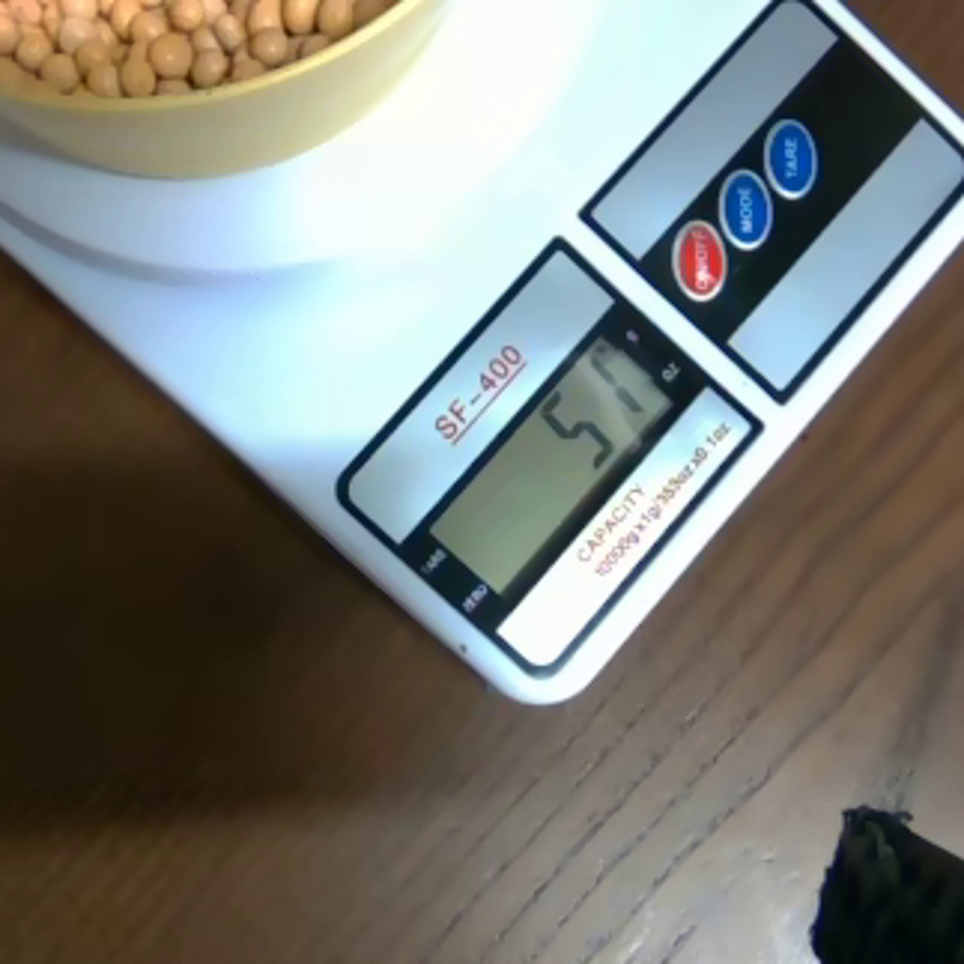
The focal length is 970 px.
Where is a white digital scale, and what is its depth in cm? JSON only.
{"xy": [511, 317], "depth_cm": 18.3}
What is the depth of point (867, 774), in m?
0.186
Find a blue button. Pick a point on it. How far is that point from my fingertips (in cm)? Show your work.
Where the fingertips would meet: pixel (369, 881), depth ~ 9.5 cm
Blue button: pixel (792, 150), depth ~ 19.1 cm
Ahead = object depth - fingertip depth = 19.1 - 9.5 = 9.6 cm
Right of the fingertips ~ 8.3 cm
Down from the fingertips ~ -11.1 cm
Distance = sqrt(ahead**2 + right**2 + down**2) = sqrt(9.6**2 + 8.3**2 + (-11.1)**2) = 16.9 cm
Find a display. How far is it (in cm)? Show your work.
Position in the image: (571, 443)
Opposite edges: (466, 562), (641, 366)
Span in the image = sqrt((641 - 466)**2 + (562 - 366)**2) = 263 px
Real span ~ 5.1 cm
Distance = focal length * real span / span in the image = 970 * 5.1 / 263 = 18.8 cm
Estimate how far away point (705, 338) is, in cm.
18.7
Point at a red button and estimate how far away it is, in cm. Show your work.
Position in the image: (699, 243)
Opposite edges: (701, 222), (701, 299)
Span in the image = 299 - 222 = 77 px
Real span ~ 1.5 cm
Distance = focal length * real span / span in the image = 970 * 1.5 / 77 = 18.9 cm
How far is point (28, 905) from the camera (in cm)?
18.1
